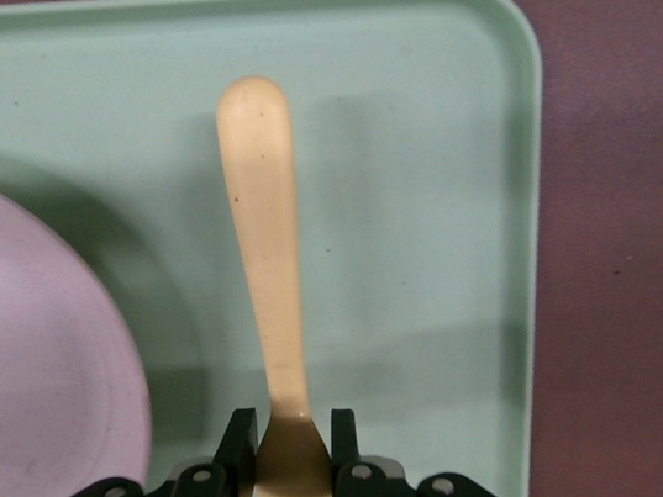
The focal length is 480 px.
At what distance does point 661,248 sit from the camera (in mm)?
198

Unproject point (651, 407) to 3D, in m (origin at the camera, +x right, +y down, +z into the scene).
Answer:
(0.143, 0.071, 0.211)

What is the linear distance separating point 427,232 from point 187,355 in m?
0.11

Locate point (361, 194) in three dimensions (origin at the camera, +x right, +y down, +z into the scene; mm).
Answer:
(12, -21, 189)

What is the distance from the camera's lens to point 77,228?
18.9cm

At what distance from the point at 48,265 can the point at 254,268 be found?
0.351ft

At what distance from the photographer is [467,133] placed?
7.30 inches

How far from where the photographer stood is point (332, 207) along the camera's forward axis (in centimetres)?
19.0

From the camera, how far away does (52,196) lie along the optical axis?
186mm

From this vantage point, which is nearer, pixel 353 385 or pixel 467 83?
pixel 467 83

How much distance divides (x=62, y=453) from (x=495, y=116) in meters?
0.23

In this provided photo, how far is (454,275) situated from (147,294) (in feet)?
0.41

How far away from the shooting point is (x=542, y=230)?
0.20m

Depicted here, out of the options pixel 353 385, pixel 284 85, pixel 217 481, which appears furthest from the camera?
pixel 353 385

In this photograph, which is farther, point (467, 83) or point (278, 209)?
point (467, 83)

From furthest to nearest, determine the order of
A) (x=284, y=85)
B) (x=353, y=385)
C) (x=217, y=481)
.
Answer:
(x=353, y=385) > (x=284, y=85) > (x=217, y=481)

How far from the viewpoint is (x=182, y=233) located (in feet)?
0.62

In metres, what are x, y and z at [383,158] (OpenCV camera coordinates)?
(0.020, -0.035, 0.186)

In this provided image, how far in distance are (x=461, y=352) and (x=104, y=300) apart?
145 millimetres

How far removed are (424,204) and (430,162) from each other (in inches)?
0.64

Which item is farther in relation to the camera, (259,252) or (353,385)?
(353,385)

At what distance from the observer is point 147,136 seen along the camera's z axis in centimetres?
18.3

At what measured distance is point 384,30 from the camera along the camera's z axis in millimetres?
178
